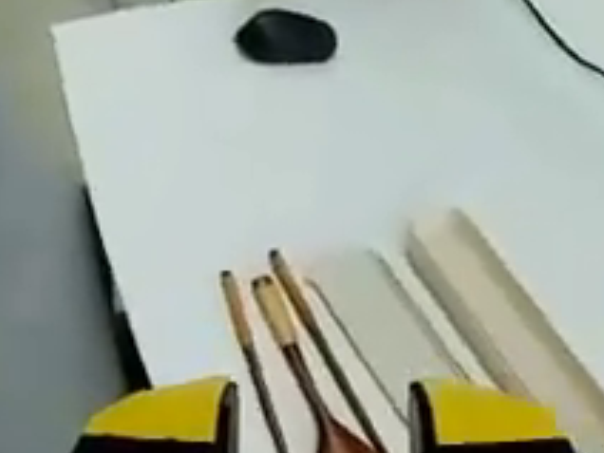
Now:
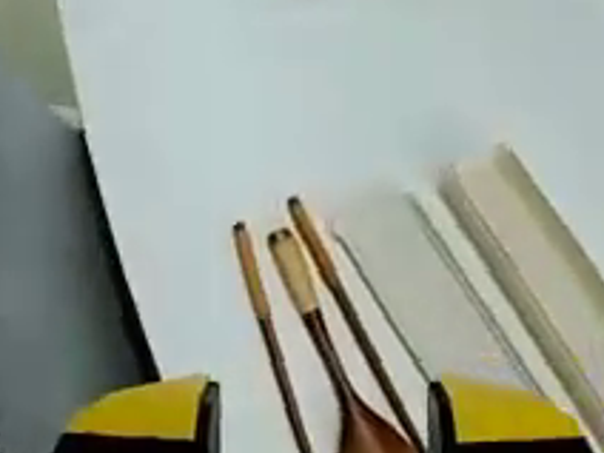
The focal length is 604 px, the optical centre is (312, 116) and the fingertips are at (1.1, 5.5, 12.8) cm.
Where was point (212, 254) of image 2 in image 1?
[202, 296]
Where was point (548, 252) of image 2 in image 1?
[500, 300]
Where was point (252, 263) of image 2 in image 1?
[237, 303]
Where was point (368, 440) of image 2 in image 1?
out of view
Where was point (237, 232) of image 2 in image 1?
[225, 278]
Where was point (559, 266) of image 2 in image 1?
[510, 313]
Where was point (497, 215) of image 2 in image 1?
[453, 268]
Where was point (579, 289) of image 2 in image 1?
[529, 331]
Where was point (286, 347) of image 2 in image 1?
[268, 374]
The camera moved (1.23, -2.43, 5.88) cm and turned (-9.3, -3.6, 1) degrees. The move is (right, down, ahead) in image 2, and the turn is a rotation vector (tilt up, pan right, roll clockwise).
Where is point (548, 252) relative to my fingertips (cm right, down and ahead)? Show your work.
Match in image 1: (500, 300)
Lens distortion: large, but it mostly cancels out here
Without the rotation = (500, 300) rotated by (9.3, 3.6, -1) degrees = (537, 196)
Disparity in y = 196 - 252 = -56 px
Pixels from centre = 196 - 116 = 80 px
Depth = (focal length * move down - pixels from centre * move ahead) / disparity = (604 * (-2.43) - 80 * 5.88) / (-56) = (-1467.72 - 470.4) / (-56) = -1938.12 / (-56) = 34.6 cm
Right of the camera ~ 14.5 cm
Down from the camera ~ 8.4 cm
From the fingertips = (right, down, depth) - fingertips = (14.5, 8.4, 34.6) - (1.1, 5.5, 12.8) = (13.4, 2.9, 21.8) cm
Between the fingers? no
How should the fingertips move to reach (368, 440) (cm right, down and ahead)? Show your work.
Match in image 1: out of view, so can't triangulate
Estimated depth ~ 28.3 cm
Right of the camera ~ 2.9 cm
Down from the camera ~ 17.0 cm
From the fingertips = (right, down, depth) - fingertips = (2.9, 17.0, 28.3) - (1.1, 5.5, 12.8) = (1.8, 11.5, 15.5) cm
Between the fingers? no
